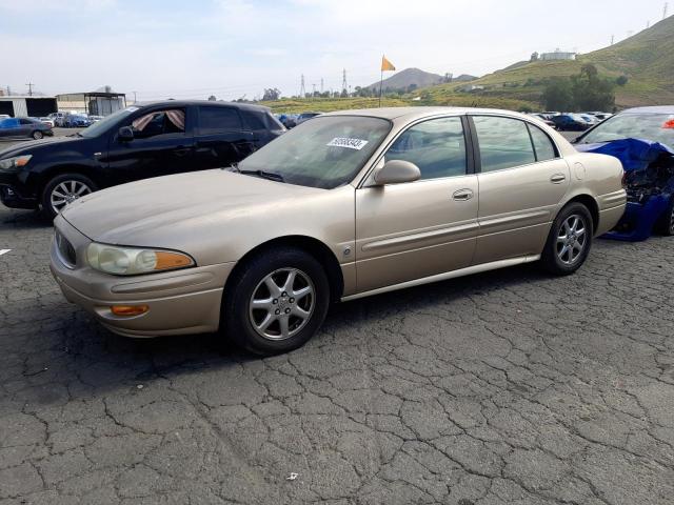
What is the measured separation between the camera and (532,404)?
2857 millimetres

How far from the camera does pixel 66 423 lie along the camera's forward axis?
8.63ft

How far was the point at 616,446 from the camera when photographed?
2.51 meters

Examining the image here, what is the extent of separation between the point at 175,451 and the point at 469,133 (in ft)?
10.3

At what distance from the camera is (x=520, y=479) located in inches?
89.8

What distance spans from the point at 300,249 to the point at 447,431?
1.40 meters

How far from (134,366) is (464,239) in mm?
2479

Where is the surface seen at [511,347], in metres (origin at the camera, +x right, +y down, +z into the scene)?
(1.16, 0.63, 3.53)

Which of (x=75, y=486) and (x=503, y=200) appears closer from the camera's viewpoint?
(x=75, y=486)

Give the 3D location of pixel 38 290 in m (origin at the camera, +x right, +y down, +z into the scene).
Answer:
(-2.48, 0.32, 4.42)

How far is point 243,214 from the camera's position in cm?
316

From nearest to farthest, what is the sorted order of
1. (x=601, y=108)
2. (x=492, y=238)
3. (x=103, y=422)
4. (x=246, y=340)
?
(x=103, y=422)
(x=246, y=340)
(x=492, y=238)
(x=601, y=108)

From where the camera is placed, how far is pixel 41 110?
63188mm

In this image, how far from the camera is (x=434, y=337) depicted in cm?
366

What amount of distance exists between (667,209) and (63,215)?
6.51 metres

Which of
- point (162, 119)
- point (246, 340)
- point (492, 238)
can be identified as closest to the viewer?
point (246, 340)

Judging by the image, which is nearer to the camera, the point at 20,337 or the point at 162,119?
the point at 20,337

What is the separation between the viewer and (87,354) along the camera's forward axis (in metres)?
3.34

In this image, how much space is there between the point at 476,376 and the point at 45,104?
2848 inches

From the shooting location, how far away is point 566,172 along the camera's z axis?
468 cm

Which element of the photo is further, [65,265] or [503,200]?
[503,200]

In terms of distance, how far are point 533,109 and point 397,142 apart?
7954 centimetres

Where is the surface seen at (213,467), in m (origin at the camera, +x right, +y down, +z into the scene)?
(-0.54, 0.94, 2.32)
